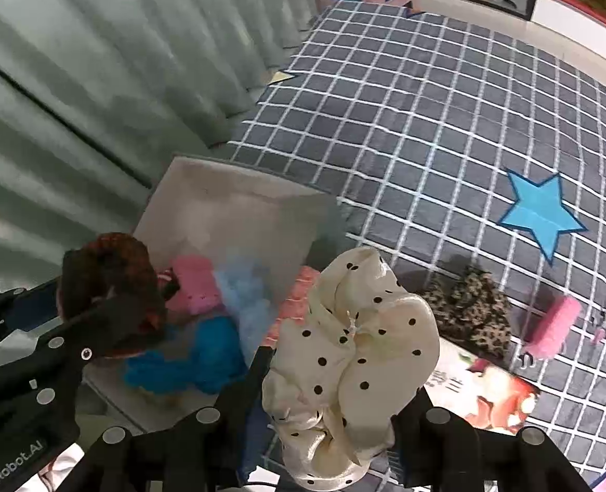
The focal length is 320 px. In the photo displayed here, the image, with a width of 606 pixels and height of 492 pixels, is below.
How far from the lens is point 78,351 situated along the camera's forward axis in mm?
94

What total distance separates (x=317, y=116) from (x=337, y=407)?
0.416 metres

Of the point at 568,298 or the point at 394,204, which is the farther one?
the point at 394,204

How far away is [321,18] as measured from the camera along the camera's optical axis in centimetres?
49.8

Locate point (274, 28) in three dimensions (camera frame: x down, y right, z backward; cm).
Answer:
(-89.0, -13.1, -108.7)

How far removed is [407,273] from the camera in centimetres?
33.5

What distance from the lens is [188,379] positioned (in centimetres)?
29.0

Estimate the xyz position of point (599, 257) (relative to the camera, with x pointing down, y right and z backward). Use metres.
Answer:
(0.005, 0.374, -0.276)

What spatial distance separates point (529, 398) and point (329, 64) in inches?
20.38

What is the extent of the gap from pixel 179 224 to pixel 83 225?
572mm

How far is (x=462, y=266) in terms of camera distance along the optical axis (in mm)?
323

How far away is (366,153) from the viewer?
0.390 meters

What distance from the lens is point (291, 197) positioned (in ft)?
1.106

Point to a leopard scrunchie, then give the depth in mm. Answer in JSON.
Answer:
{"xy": [471, 307], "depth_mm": 271}

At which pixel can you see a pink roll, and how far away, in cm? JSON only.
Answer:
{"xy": [551, 328], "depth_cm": 23.7}

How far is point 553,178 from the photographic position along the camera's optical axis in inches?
12.67

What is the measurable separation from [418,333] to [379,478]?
278mm

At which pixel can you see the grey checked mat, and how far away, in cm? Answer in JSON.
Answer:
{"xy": [424, 125], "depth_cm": 38.5}

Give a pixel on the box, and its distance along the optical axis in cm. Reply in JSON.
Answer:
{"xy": [226, 208], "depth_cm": 40.8}

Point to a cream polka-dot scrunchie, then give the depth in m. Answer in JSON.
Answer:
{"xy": [351, 354], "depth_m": 0.083}

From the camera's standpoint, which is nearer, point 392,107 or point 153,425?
point 153,425
